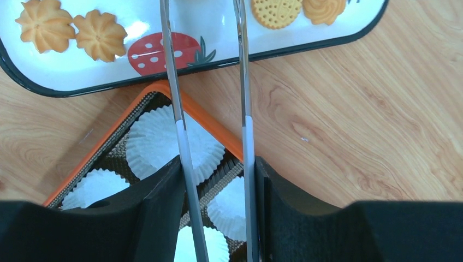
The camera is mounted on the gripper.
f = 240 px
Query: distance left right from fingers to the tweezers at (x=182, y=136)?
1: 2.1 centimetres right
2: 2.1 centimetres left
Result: 2: 2.1 centimetres left
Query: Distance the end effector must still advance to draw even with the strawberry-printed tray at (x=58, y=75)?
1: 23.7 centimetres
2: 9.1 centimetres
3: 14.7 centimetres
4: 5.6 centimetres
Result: 2: 9.1 centimetres
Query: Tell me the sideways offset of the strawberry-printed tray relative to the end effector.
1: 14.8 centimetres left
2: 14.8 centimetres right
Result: 1: 14.8 centimetres left
